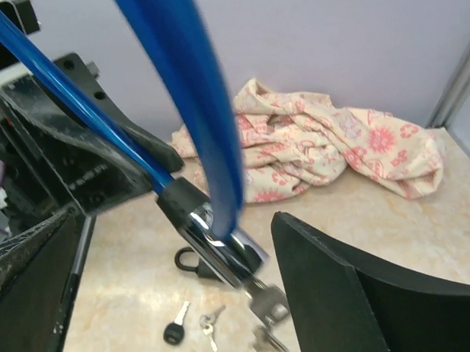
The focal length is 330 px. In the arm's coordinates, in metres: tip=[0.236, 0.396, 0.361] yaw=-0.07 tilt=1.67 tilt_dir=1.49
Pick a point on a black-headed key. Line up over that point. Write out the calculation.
Black-headed key: pixel (173, 333)
Where the gripper would land: (178, 232)
Gap right in the image ≈ -0.028 m
Gap up in the image ≈ 0.075 m, ignoring height (the point only appears below the landing spot because of the viewpoint)
Image right, in the arm's axes = (cos(yaw), sin(yaw)) = (cos(-0.07), sin(-0.07)) = (0.998, -0.070)
Image up, in the arm's axes = (-sin(yaw), cos(yaw)) = (0.070, 0.998)
Move = gap right × image right + gap up × image up = -0.028 × (0.998, -0.070) + 0.075 × (0.070, 0.998) = (-0.023, 0.077) m
New position = tip + move = (0.236, 0.396) + (-0.023, 0.077) = (0.213, 0.473) m
Distance to move = √((-0.023)² + 0.077²) = 0.080 m
Lined up before moving (within 0.02 m)? 0.080 ≥ 0.02, so no
